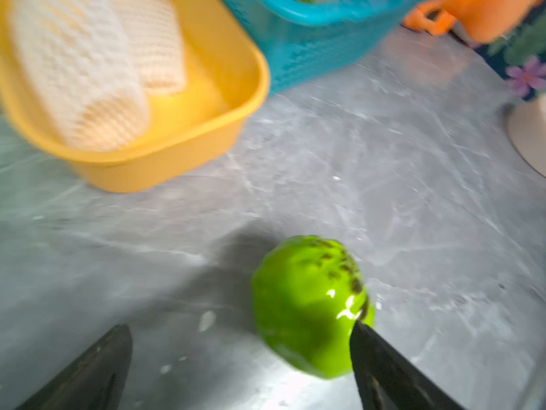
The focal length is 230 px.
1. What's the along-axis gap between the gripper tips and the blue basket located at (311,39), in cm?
~17.3 cm
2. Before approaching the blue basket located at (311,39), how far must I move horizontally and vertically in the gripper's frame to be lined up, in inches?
2.3 in to the right, 4.7 in up
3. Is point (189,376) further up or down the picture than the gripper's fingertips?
down
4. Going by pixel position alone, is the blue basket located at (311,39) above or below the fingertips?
above
